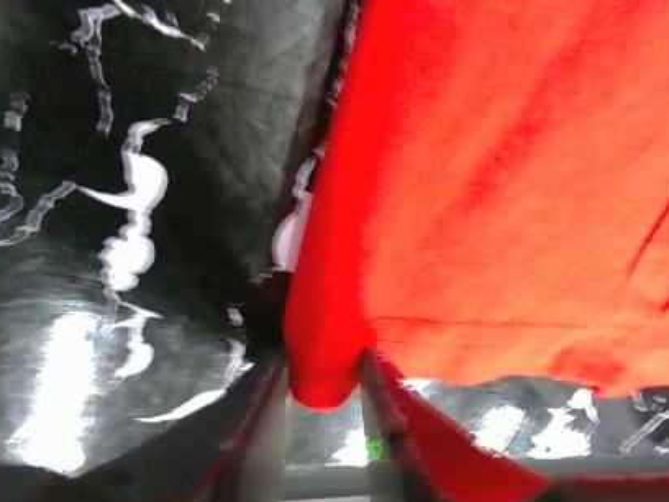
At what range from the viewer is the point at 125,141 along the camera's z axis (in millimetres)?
106

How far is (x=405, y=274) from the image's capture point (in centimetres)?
14.6

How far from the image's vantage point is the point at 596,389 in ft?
0.679

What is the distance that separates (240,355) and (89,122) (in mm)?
63

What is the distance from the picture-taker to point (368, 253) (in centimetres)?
13.8

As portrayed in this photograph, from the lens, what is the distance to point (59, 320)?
120mm

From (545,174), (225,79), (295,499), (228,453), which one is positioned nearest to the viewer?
(228,453)

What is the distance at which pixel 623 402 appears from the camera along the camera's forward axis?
0.748 ft

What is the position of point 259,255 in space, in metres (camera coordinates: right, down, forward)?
(-0.015, 0.001, 0.129)

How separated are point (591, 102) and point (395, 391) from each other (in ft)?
0.245

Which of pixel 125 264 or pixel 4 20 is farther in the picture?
pixel 125 264

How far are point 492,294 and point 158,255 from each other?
0.272 ft

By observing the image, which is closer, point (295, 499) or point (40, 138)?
point (40, 138)

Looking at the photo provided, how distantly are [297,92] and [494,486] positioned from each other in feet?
0.237

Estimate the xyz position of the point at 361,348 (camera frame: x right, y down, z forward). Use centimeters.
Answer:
(0.7, 2.4, 15.4)

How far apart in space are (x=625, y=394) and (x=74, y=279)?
180mm

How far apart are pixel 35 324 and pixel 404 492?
0.274 feet

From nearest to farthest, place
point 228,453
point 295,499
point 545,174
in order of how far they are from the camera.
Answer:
point 228,453 → point 545,174 → point 295,499

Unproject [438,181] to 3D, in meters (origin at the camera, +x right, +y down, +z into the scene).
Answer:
(0.022, -0.014, 0.134)

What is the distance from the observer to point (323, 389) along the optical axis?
6.07 inches

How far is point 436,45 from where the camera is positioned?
0.381 ft

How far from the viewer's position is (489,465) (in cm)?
8.0
